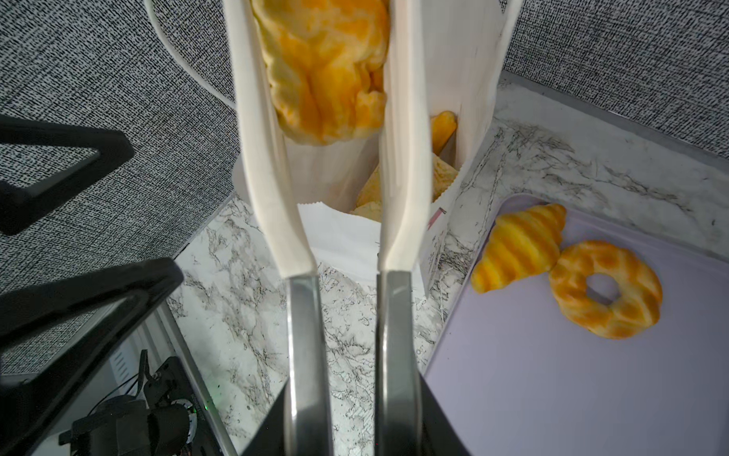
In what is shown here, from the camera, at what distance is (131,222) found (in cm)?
49.6

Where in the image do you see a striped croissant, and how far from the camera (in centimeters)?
(519, 248), 33.0 centimeters

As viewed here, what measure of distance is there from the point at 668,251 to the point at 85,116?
0.792 metres

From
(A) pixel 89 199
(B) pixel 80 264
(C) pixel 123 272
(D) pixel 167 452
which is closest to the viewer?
(C) pixel 123 272

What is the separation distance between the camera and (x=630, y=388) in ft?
0.978

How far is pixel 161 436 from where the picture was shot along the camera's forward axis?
34.7 centimetres

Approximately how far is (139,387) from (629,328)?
2.273ft

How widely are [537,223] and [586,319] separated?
0.112 meters

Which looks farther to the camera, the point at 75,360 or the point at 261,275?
the point at 261,275

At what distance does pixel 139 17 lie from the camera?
35.4cm

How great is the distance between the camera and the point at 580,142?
15.63 inches

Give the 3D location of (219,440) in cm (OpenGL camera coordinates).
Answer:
(-21.4, -29.4, -39.1)

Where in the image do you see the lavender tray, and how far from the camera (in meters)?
(584,384), 0.308 meters

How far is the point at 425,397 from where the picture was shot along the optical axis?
0.247ft

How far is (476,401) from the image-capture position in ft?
1.078

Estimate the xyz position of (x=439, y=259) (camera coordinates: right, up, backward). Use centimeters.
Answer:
(11.1, -4.3, -39.6)

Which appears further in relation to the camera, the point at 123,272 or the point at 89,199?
the point at 89,199

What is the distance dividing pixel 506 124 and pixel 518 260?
22.8cm

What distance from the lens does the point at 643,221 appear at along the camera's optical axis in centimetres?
34.7
